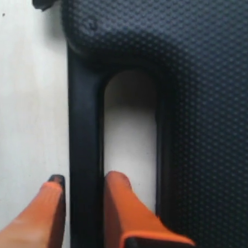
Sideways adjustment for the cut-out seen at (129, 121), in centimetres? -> Right 2.3 cm.
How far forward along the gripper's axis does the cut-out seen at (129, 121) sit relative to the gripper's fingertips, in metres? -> 0.029 m.
